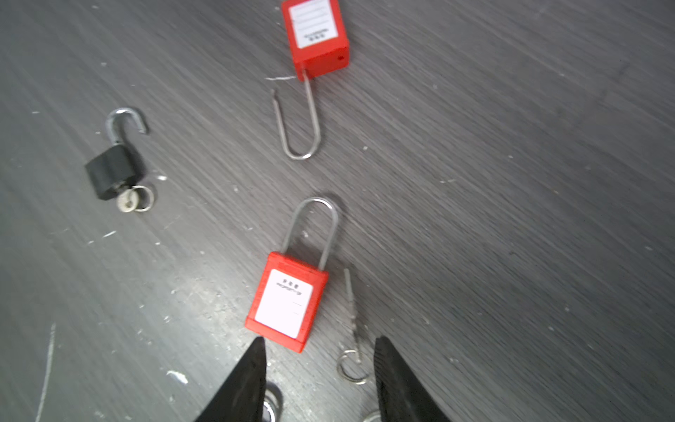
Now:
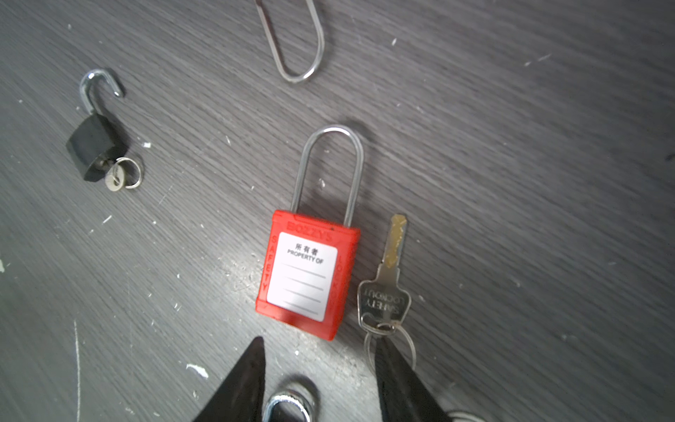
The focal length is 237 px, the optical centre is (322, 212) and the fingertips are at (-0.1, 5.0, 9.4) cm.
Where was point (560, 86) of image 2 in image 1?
[459, 200]
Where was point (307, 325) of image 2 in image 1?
[284, 341]
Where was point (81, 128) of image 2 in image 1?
[104, 155]
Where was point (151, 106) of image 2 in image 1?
[172, 147]
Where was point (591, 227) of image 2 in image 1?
[470, 289]
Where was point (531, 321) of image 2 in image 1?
[433, 348]
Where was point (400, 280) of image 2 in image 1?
[354, 313]
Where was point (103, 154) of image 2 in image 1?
[122, 180]
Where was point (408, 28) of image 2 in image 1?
[375, 141]
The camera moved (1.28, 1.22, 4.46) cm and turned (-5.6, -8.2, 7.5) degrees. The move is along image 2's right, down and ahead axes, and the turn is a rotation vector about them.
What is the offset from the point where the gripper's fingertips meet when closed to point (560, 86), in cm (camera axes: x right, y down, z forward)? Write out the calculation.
Match in image 1: (459, 200)
Lens distortion: small, but non-square pixels can throw off triangulation
Depth by eye ≈ 9.5 cm
Right of the camera ≈ 9.6 cm
Down from the camera ≈ -4.7 cm
From the fingertips = (right, down, depth) − fingertips = (9.6, -4.7, 9.5) − (-0.1, 5.0, 9.4) = (9.7, -9.7, 0.1) cm
If I closed now, would that point be between the fingertips? no
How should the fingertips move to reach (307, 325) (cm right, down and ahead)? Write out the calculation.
Match in image 1: (284, 341)
Lens distortion: small, but non-square pixels can throw off triangulation
Depth by eye ≈ 10.1 cm
Right of the camera ≈ -0.6 cm
Down from the camera ≈ 4.5 cm
From the fingertips = (right, down, depth) − fingertips = (-0.6, 4.5, 10.1) − (-0.1, 5.0, 9.4) = (-0.5, -0.5, 0.7) cm
If I closed now, would that point be between the fingertips? maybe
